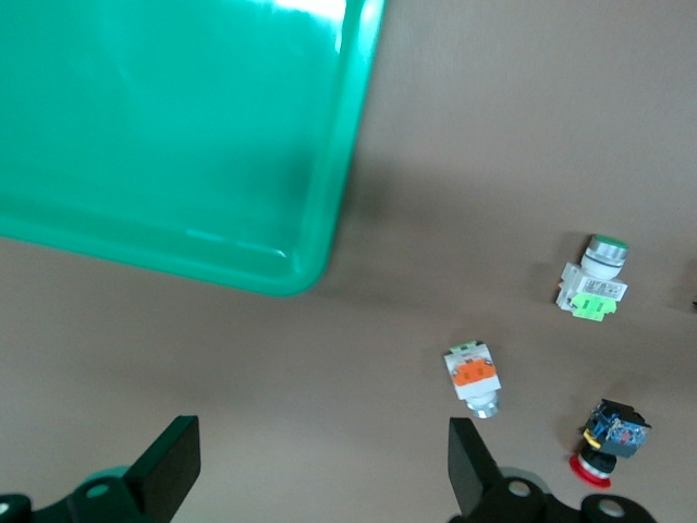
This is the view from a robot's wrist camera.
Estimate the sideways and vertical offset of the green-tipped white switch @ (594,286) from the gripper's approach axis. right 19.4 cm, up 3.4 cm
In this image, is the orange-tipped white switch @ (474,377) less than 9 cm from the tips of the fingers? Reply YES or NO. NO
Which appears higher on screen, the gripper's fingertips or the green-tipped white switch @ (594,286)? the green-tipped white switch @ (594,286)
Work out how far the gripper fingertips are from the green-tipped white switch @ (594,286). around 25.3 cm
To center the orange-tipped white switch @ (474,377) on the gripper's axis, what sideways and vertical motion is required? right 11.2 cm, down 4.7 cm
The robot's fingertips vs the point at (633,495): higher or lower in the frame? higher
